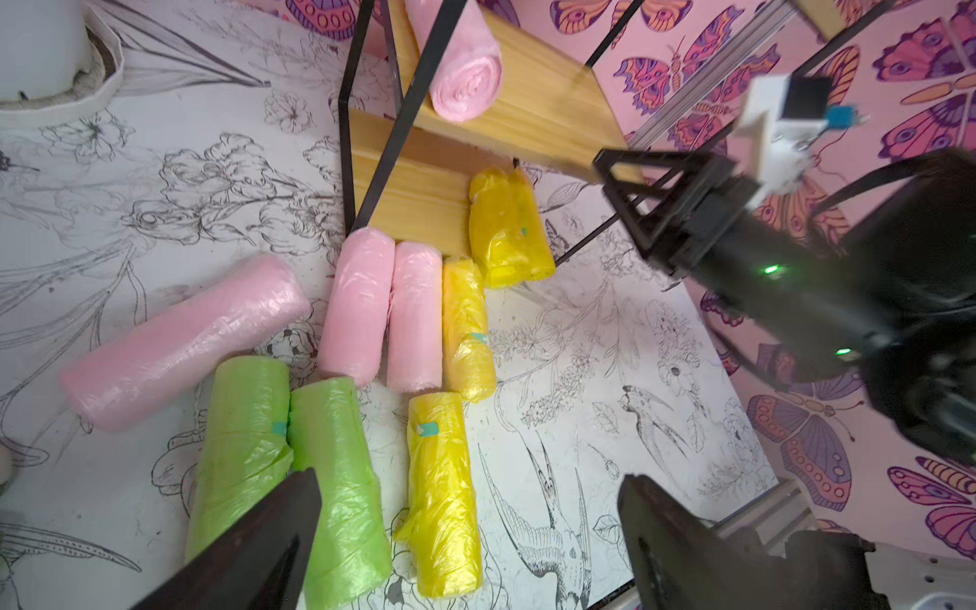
aim check on the yellow roll at (469, 361), tolerance 5 centimetres
(Y/N)
Answer:
N
Do we move right or left to line up with the green roll at (245, 458)?
Answer:
Left
distance from fingertips to the pink roll at (127, 377)?
Answer:
23.8 centimetres
